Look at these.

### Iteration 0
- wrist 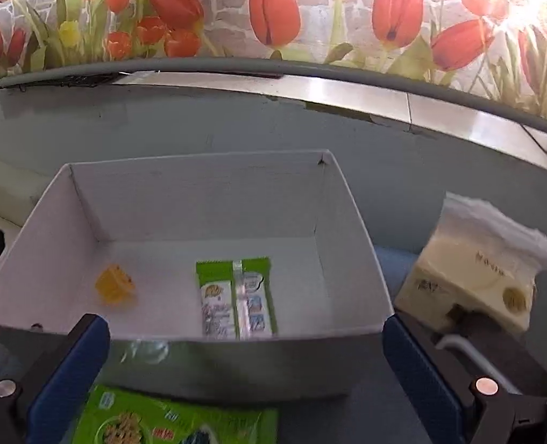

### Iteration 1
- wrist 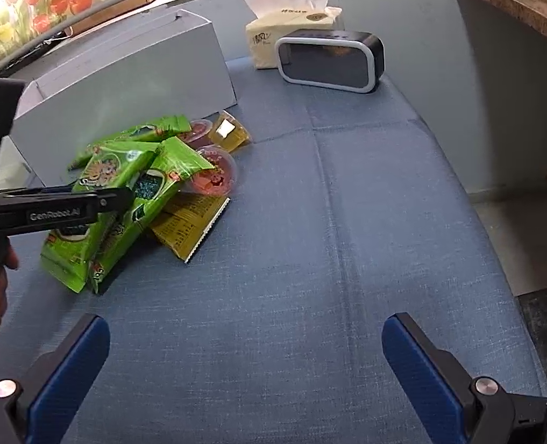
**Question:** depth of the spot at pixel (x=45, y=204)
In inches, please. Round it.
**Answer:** 7 inches

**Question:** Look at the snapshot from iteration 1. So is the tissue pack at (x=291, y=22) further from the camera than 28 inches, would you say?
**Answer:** no

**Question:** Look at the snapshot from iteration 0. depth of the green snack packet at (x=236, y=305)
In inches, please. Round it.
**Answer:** 12 inches

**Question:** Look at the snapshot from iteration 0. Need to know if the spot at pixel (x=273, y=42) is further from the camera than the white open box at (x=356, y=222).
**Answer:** yes

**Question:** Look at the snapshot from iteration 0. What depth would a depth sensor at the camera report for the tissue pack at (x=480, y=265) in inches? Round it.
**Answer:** 10 inches

